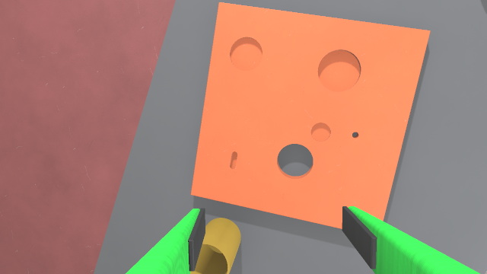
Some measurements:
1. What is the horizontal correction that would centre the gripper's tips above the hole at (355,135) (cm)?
7
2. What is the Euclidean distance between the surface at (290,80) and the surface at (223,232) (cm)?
16
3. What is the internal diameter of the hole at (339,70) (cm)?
4
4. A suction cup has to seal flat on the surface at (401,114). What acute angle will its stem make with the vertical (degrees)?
0
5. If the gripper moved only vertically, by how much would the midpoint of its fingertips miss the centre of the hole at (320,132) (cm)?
4
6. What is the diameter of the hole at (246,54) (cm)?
3
